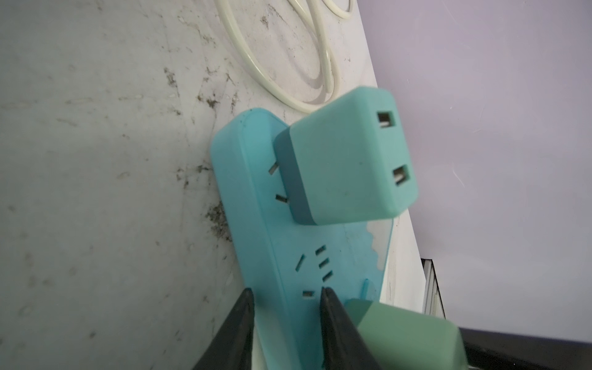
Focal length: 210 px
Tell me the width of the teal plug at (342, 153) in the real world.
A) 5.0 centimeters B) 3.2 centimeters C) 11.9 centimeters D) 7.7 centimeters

A

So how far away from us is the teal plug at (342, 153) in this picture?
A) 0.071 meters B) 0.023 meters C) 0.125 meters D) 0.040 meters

A

